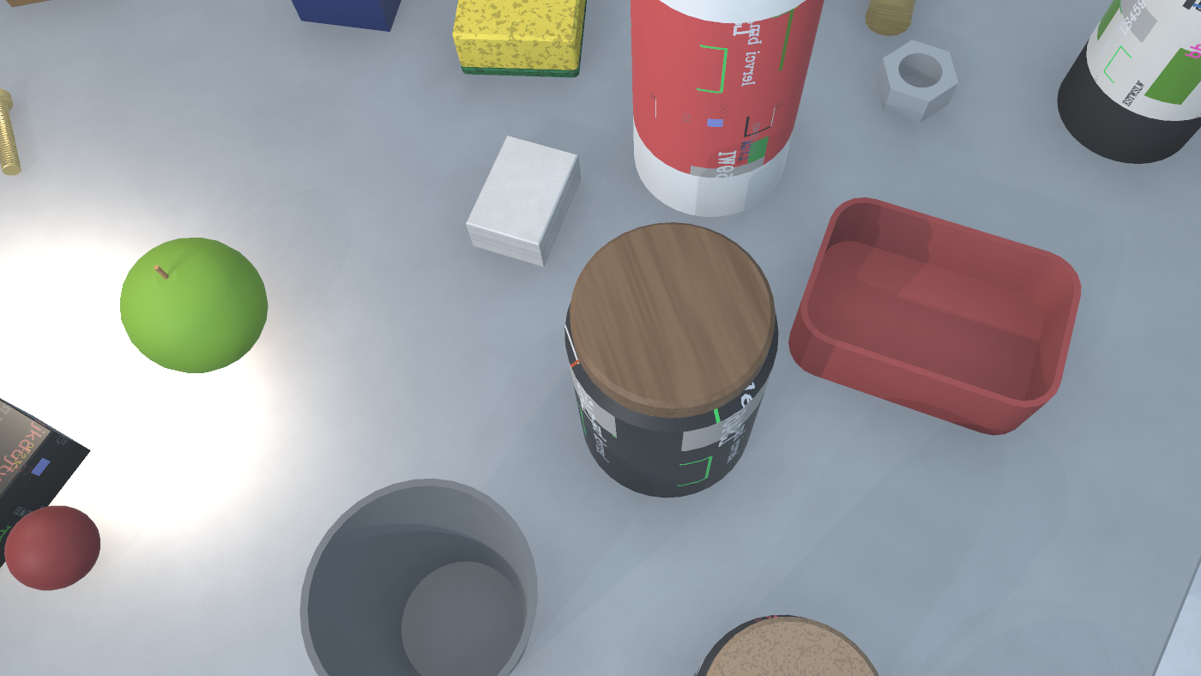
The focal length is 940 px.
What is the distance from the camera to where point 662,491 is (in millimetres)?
449

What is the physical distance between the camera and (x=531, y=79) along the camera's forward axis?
1.876 ft

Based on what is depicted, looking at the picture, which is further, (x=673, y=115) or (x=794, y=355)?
(x=794, y=355)

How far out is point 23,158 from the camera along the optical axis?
0.57 m

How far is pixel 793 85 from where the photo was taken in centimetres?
44.4

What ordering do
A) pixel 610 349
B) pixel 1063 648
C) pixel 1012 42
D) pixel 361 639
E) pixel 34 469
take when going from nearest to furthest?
1. pixel 610 349
2. pixel 361 639
3. pixel 1063 648
4. pixel 34 469
5. pixel 1012 42

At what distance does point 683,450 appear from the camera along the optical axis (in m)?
0.39

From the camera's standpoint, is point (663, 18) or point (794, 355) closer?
point (663, 18)

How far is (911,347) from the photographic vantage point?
19.20 inches

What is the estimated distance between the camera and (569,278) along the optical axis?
51.6cm

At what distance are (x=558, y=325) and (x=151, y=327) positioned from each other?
0.660 feet

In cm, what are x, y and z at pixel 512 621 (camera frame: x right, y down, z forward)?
(-4.1, 13.4, 44.1)

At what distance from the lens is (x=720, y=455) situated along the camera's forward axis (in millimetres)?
414

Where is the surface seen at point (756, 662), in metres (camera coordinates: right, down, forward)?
(0.054, 0.113, 0.325)

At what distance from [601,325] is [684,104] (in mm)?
139

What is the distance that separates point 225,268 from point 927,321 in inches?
14.21

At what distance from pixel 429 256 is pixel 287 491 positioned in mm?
148
